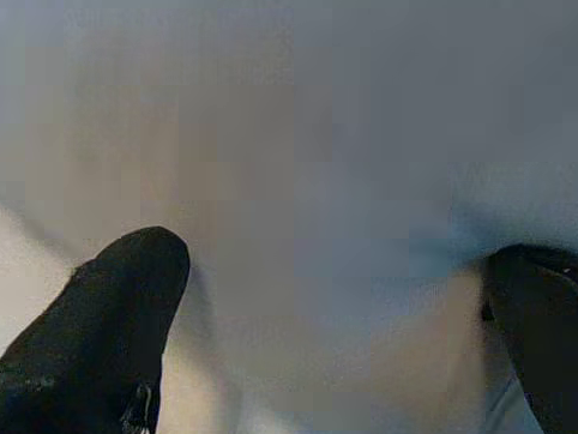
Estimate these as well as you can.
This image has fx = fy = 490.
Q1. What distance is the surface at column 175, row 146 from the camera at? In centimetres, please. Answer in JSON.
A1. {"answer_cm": 10.5}

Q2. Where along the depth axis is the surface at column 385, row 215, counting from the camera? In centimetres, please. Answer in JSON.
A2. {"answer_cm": 9.2}

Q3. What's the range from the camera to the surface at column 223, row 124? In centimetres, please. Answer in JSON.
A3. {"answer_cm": 9.6}

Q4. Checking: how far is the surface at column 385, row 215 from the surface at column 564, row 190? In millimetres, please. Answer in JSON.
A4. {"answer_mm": 30}

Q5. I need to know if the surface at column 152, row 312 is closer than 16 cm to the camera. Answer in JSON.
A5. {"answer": true}

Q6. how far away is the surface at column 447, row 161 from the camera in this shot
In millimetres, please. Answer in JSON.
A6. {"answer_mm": 83}

